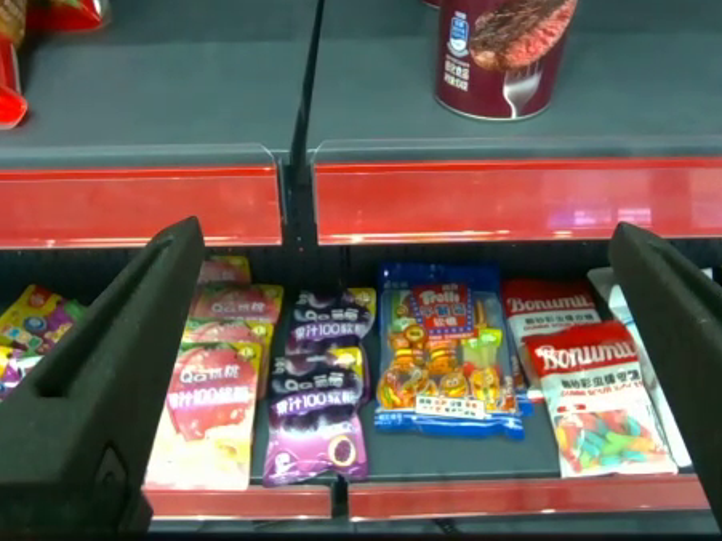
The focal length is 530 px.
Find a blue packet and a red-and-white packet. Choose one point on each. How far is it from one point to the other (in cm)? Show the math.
Blue packet: at (444, 391), depth: about 59.8 cm
Red-and-white packet: at (604, 421), depth: about 58.3 cm
Difference across the image: about 18.1 cm
Depth difference = 59.8 - 58.3 = 1.5 cm
Distance = sqrt(difference across the image^2 + depth difference^2) = sqrt(18.1^2 + 1.5^2) = 18.2 cm
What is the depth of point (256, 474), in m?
0.580
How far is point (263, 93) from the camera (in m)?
0.313
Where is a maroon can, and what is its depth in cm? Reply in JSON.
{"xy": [508, 2], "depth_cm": 23.7}
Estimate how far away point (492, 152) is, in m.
0.254
